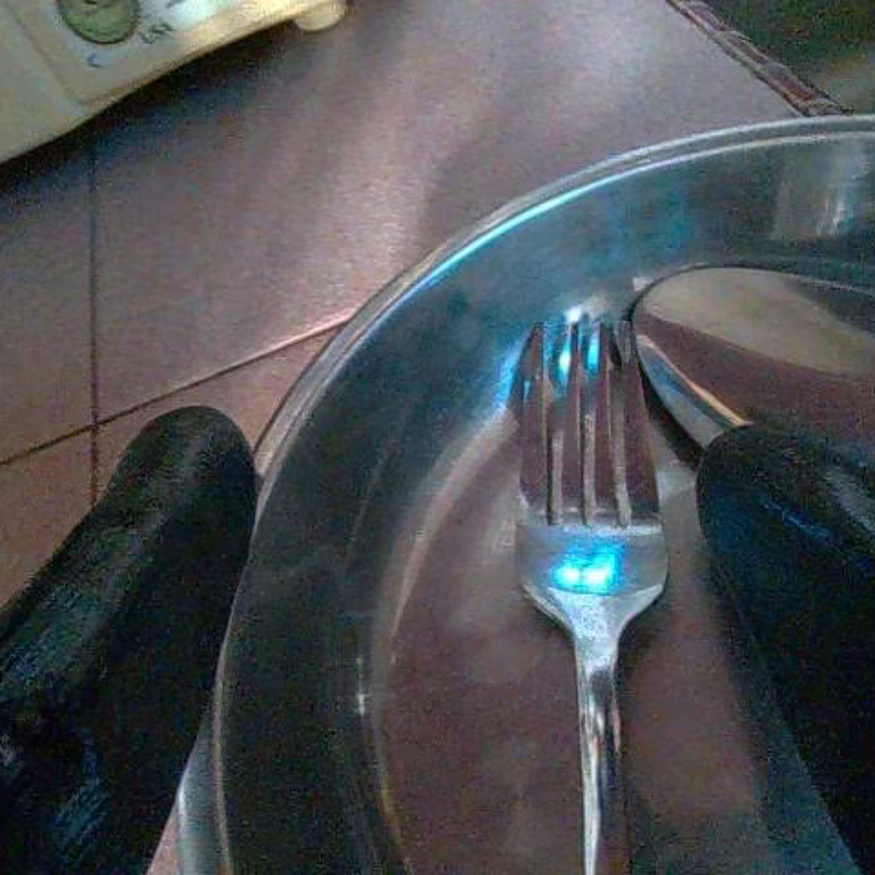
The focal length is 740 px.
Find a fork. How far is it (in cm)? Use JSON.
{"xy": [591, 547], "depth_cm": 11.2}
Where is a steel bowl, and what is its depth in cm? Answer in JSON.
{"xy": [392, 733], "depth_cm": 11.2}
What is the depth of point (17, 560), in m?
0.159
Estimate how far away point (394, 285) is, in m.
0.128
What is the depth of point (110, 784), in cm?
6.3
